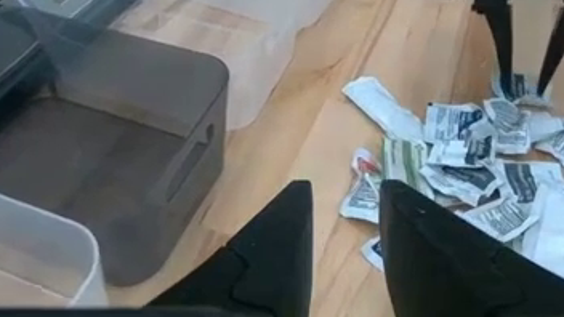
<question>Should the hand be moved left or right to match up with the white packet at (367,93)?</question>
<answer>Right.</answer>
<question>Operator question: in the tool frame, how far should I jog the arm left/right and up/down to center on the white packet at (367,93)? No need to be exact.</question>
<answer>Right by 4cm, down by 8cm.</answer>
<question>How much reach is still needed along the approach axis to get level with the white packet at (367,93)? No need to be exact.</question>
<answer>33cm.</answer>
